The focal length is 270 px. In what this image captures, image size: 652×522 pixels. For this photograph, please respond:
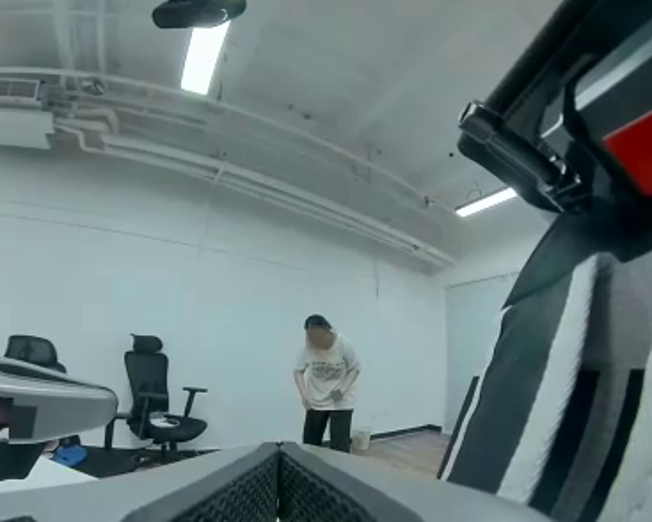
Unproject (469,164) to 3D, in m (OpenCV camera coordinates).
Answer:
(2.100, -1.443, 3.777)

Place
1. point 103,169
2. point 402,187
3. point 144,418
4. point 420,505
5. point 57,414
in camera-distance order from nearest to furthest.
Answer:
point 420,505 < point 57,414 < point 144,418 < point 103,169 < point 402,187

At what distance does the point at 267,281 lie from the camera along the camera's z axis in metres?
3.02

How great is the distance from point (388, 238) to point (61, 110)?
13.794ft

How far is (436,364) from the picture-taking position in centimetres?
436.7

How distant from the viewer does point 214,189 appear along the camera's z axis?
116.55 inches

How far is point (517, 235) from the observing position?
3.92 meters

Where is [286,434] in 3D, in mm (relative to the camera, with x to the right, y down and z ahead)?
(-398, 1961, 2620)

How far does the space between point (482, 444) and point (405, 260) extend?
4749 millimetres

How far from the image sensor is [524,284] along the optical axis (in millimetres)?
137

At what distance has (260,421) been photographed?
248.8cm

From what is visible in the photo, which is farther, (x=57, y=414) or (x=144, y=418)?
(x=144, y=418)

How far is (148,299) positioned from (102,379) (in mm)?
886

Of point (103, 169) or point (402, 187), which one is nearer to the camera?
point (103, 169)

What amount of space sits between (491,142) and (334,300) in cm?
343.6

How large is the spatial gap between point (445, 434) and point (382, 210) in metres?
3.73

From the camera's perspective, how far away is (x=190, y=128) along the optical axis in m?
2.67

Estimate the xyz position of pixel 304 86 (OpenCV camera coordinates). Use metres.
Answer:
(-0.181, -1.970, 2.830)

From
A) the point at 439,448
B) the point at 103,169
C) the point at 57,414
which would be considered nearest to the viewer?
the point at 57,414

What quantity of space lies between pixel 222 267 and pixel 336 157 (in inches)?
80.42

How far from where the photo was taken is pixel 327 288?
3.50 metres

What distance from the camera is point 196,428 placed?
5.771 feet

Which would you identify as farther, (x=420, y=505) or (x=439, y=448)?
(x=439, y=448)
